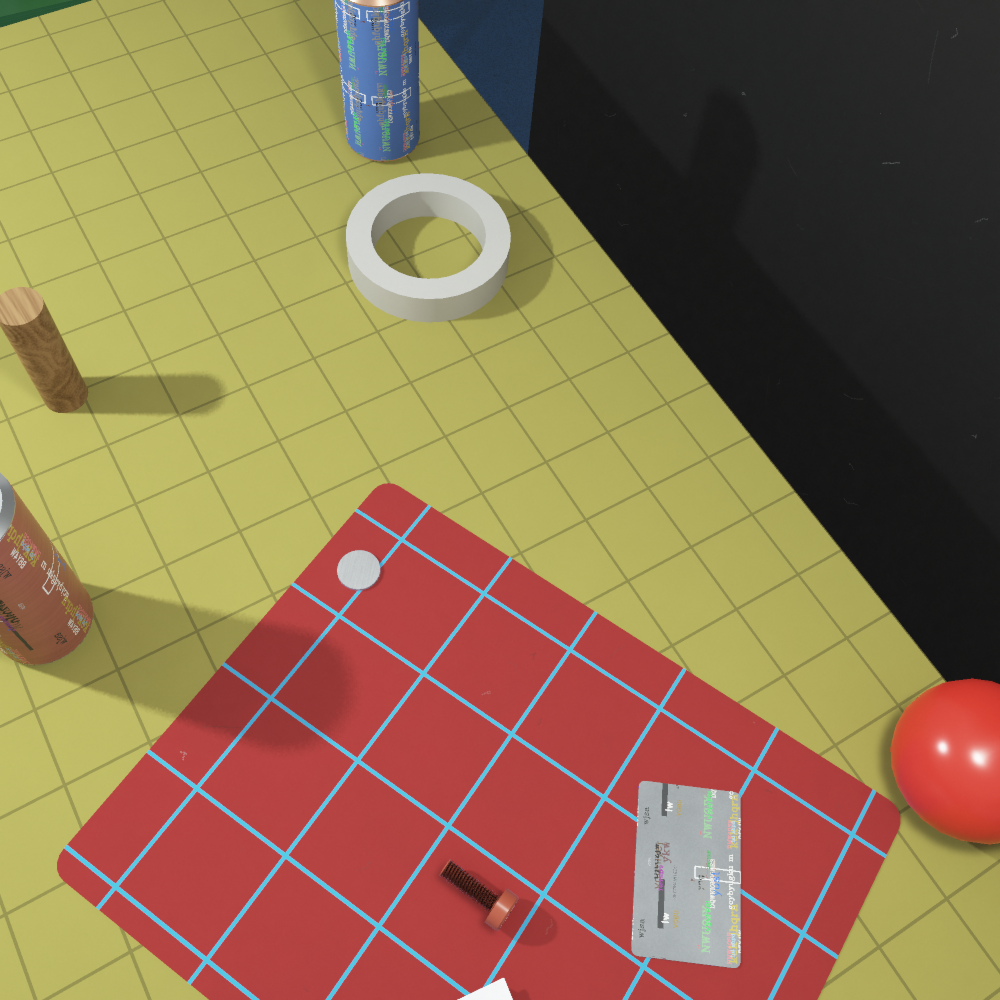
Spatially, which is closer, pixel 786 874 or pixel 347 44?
pixel 786 874

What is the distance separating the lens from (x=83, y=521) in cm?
61.5

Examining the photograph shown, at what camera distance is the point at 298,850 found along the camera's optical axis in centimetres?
53.5

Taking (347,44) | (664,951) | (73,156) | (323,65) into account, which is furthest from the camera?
(323,65)

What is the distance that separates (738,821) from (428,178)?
45.8 cm

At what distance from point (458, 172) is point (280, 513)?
11.68 inches

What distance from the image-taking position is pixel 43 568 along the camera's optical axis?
510 millimetres

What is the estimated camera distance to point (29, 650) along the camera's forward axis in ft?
1.803

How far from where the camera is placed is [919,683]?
597 millimetres

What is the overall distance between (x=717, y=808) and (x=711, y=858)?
2.6cm

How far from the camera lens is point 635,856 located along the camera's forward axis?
0.543 meters

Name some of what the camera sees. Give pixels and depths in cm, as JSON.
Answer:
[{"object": "cylinder", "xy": [41, 349], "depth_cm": 59.4}, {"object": "card", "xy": [687, 875], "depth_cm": 53.9}]

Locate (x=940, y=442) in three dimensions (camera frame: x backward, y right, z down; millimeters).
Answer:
(-848, 352, -46)

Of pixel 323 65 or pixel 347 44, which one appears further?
pixel 323 65

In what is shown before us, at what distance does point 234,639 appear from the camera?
586 millimetres

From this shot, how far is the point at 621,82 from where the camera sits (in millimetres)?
1027

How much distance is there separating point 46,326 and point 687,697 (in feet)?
1.343

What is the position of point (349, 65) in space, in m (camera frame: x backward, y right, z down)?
(-0.693, -0.098, -0.284)
